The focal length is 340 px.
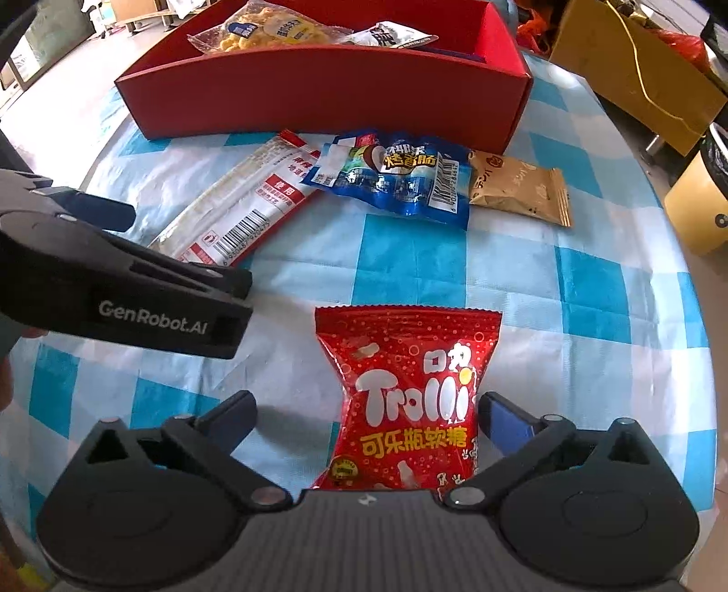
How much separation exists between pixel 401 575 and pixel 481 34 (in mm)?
381

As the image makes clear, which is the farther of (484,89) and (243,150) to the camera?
(243,150)

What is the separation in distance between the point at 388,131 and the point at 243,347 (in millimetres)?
161

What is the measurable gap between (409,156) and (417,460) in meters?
0.16

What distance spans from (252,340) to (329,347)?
0.05m

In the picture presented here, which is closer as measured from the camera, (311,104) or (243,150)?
(311,104)

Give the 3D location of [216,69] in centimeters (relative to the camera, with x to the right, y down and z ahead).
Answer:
(-9.6, -15.7, 15.7)

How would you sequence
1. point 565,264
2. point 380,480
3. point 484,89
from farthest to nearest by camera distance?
point 565,264
point 484,89
point 380,480

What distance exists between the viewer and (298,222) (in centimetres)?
18.2

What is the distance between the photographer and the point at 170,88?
0.17 meters

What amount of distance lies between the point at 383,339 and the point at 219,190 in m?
0.14

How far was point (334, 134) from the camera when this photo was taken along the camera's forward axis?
0.21m

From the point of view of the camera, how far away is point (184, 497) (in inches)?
1.97

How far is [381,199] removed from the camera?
0.570 feet

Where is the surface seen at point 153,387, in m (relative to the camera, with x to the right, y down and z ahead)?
(-0.115, 0.038, 0.153)

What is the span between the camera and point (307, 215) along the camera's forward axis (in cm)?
18.4

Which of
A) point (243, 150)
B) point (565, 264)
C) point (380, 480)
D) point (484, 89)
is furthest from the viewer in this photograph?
point (243, 150)

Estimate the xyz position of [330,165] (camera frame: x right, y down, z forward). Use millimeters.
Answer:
(-22, -88, 184)

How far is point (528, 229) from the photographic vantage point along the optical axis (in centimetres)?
18.3

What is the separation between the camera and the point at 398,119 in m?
0.19

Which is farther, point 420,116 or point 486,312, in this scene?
point 420,116

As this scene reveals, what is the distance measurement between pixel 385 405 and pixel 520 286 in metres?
0.10

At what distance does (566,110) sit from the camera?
23.5cm
